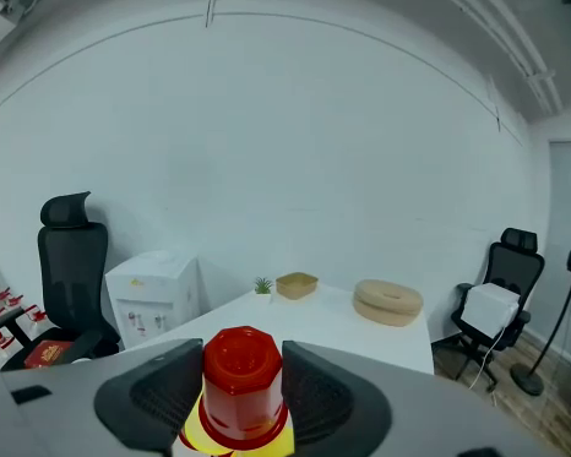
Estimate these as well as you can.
Q1. Along the viewing direction, how far away is the upturned red cup at 242,381?
A1. 7.2 centimetres

Q2. What's the range from the camera to the white table at 344,319?
A2. 54.0 centimetres

Q3. Would you say the spot at 208,337 or the spot at 215,143 is farther from the camera?
A3. the spot at 215,143

Q4. Which has the larger depth value, the spot at 297,98 or the spot at 191,386?
A4. the spot at 297,98

Q5. Give the depth of the spot at 190,284 relative to the camera.
A5. 69.7 centimetres

